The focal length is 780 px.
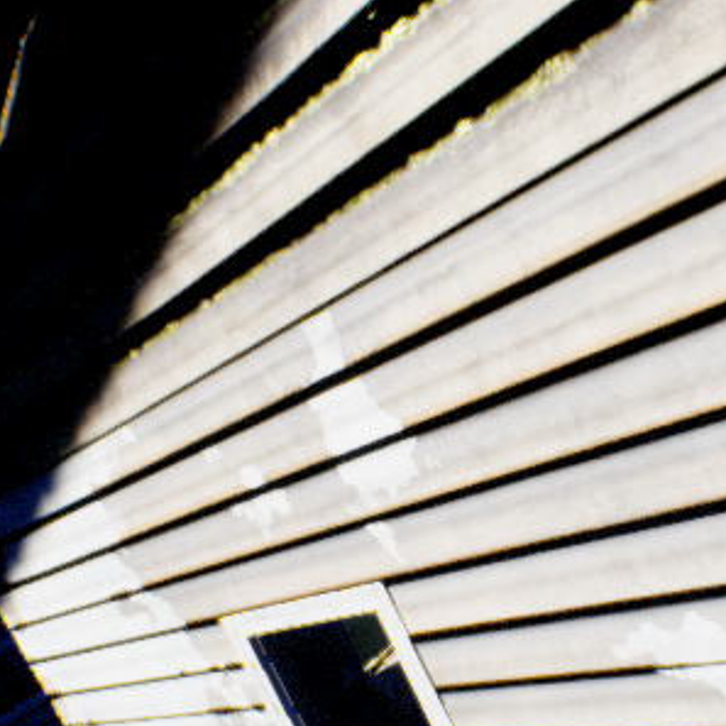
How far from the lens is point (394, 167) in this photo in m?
2.28

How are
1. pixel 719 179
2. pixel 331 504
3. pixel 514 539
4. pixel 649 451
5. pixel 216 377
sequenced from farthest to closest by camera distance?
pixel 216 377
pixel 331 504
pixel 514 539
pixel 649 451
pixel 719 179

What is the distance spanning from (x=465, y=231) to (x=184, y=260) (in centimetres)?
116

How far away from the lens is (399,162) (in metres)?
2.27

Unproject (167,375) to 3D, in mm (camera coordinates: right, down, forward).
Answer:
(-738, 74, 3172)

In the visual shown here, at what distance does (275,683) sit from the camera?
3.36 metres

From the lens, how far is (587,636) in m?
2.26

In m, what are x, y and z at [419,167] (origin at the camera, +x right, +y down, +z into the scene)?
(0.17, -0.51, 2.23)

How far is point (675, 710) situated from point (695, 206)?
4.72 feet

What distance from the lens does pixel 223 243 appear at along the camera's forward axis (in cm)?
278

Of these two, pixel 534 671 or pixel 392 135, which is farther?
pixel 534 671

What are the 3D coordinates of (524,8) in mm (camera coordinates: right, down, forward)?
(391, -810, 1948)

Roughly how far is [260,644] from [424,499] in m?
1.34

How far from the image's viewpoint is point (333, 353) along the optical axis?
8.54 ft

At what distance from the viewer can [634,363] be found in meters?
1.97

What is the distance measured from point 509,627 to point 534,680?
21 cm

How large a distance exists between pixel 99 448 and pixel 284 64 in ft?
6.43

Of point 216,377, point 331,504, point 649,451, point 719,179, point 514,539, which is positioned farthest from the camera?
point 216,377

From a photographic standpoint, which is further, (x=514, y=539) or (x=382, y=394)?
(x=382, y=394)

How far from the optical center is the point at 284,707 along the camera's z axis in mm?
3345

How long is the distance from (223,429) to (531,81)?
5.59ft

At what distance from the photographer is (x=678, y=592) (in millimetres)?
2034

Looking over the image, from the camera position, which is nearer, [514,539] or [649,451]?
[649,451]
